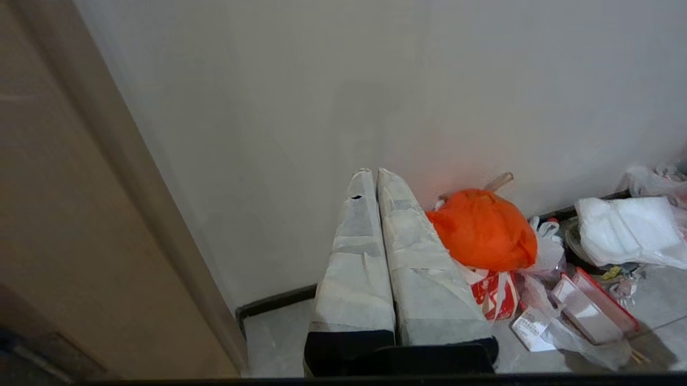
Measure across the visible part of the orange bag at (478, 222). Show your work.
Physical size ≈ 19.6 cm
Edge pixels: (458, 192), (510, 270)
Size in pixels = √((510 - 458)² + (270 - 192)²) = 94 px
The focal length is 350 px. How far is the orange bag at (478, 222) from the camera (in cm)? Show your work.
Distance from the camera = focal length · physical size / size in pixels = 350 · 19.6 / 94 = 73.0 cm
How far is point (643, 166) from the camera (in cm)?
105.9
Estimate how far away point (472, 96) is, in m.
0.666
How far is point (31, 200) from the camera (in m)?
0.363
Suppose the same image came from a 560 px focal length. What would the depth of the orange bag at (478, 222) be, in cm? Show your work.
Distance from the camera = focal length · physical size / size in pixels = 560 · 19.6 / 94 = 116.8 cm
